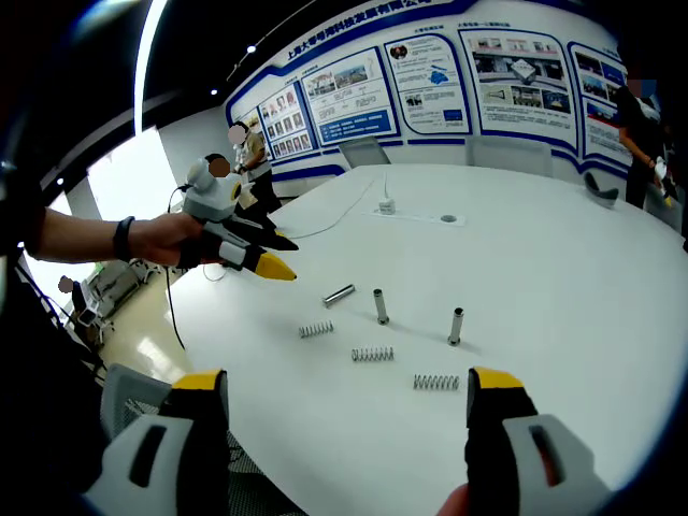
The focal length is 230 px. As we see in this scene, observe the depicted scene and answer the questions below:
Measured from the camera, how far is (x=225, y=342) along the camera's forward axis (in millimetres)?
343

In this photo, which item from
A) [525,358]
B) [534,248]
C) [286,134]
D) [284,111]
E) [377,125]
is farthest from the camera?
[286,134]

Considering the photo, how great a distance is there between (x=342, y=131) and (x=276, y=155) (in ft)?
4.813

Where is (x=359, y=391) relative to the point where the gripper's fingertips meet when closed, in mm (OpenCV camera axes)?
(9, 83, 107)

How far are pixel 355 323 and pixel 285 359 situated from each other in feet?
0.376

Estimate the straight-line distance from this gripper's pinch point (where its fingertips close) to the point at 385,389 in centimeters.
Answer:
13.3

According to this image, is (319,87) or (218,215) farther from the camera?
(319,87)

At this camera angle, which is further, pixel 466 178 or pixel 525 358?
pixel 466 178

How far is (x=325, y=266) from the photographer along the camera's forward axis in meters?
0.465

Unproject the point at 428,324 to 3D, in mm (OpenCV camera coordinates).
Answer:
(108, 79, 287)

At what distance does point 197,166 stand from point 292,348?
27.8 centimetres

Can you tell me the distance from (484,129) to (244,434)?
7.575 feet

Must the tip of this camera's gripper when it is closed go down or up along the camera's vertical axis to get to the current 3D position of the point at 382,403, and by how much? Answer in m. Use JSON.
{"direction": "down", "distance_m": 0.089}

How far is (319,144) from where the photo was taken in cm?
271.5

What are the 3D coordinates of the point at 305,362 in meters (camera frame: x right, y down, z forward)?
(-0.058, 0.130, 0.282)

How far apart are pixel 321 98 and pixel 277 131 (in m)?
1.103

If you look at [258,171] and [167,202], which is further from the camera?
[167,202]

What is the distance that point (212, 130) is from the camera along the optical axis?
133.90 inches

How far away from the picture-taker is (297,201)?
0.925m

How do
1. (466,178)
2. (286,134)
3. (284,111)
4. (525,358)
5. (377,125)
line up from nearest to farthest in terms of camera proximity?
(525,358)
(466,178)
(377,125)
(284,111)
(286,134)

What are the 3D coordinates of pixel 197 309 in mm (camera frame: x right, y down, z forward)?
(-366, 104, 452)

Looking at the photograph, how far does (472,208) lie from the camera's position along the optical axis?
0.522 m

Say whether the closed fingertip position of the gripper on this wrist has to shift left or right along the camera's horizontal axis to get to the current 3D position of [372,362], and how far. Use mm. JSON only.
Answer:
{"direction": "right", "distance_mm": 26}

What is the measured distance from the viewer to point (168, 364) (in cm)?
127.3

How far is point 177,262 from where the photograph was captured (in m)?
0.241

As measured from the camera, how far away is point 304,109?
243.6cm

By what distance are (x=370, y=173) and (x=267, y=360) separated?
38.10 inches
